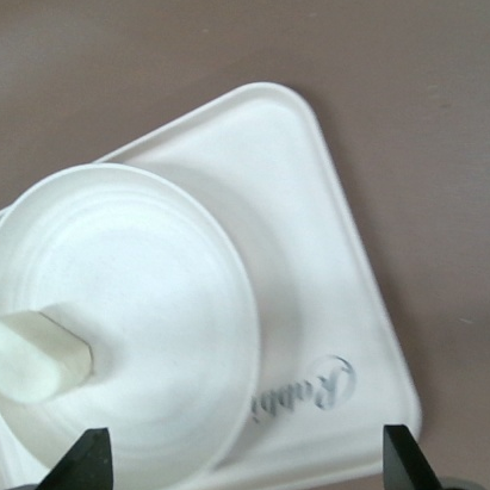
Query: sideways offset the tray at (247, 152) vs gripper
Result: left: 0.006 m
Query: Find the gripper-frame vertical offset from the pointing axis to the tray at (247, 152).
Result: up: 0.113 m
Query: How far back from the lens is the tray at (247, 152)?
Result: approximately 0.263 m
